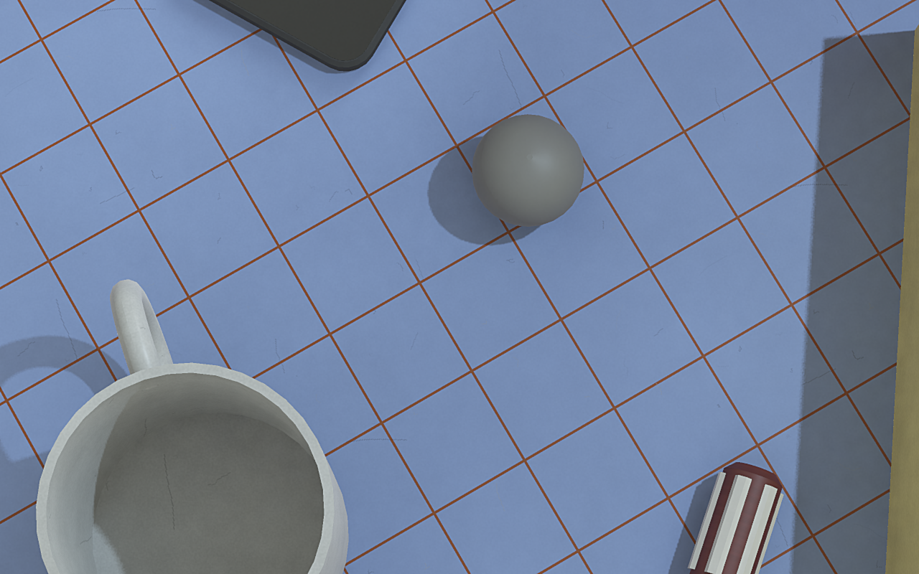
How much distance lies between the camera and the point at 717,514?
30.61 inches

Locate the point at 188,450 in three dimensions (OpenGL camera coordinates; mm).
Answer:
(-91, -55, -795)

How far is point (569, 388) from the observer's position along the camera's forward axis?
80.3 cm

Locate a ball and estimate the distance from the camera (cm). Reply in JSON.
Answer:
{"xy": [528, 170], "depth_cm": 77.8}

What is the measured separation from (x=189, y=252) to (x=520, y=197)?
4.63 inches

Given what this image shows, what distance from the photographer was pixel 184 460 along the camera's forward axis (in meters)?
0.79

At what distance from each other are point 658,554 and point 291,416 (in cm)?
15.4

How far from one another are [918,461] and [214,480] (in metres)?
0.23

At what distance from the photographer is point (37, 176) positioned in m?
0.82

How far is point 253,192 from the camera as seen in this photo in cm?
81.5

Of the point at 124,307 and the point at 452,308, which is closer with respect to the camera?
the point at 124,307

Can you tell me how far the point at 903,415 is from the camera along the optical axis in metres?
0.78

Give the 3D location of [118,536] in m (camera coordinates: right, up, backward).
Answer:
(-0.114, -0.083, -0.789)

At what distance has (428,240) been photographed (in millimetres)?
812

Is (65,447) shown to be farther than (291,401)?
No

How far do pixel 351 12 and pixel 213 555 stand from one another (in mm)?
192

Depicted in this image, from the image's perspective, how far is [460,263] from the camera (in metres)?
0.81
